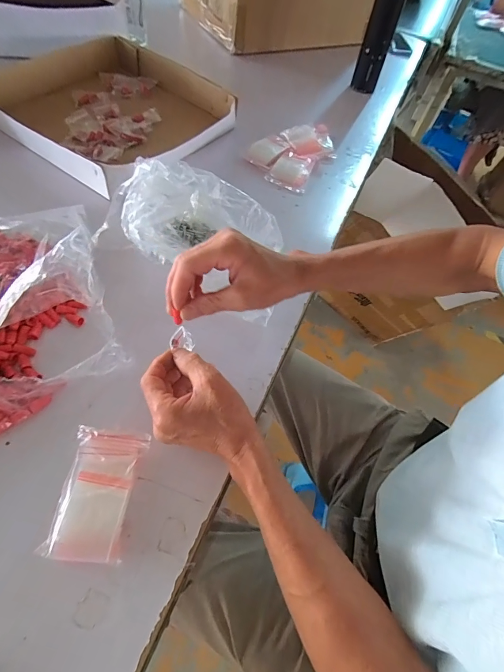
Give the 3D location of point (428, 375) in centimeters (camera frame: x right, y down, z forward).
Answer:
(71.0, 15.9, 135.2)

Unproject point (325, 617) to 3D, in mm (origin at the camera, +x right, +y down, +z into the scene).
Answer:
(57, 216, 264)

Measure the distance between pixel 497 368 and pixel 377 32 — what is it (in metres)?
1.24

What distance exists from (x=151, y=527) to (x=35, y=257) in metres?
0.37

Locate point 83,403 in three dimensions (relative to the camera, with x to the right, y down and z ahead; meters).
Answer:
(-0.185, 0.074, 0.367)

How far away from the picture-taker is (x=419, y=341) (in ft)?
4.71

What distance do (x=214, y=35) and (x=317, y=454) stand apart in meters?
1.17

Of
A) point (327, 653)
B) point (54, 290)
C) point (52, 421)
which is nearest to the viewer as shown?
point (327, 653)

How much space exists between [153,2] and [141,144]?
1.19m

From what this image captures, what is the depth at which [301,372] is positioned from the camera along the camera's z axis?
0.55 metres

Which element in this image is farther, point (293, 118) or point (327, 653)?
point (293, 118)

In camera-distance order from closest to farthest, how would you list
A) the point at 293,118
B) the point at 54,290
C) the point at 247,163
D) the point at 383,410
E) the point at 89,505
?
the point at 89,505, the point at 54,290, the point at 383,410, the point at 247,163, the point at 293,118

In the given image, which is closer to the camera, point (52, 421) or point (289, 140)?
point (52, 421)

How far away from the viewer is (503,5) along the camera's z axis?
57.25 inches

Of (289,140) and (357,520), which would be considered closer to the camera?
(357,520)

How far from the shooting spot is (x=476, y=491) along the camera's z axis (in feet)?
0.92

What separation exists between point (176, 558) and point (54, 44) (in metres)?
1.02

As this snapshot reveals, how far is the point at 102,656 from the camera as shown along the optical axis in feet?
0.89

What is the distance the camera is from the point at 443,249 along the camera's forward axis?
36.5cm

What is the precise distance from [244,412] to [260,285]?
0.12 m

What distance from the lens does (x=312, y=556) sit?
28.4 cm

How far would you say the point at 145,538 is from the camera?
1.036ft

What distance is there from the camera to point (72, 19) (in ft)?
2.25
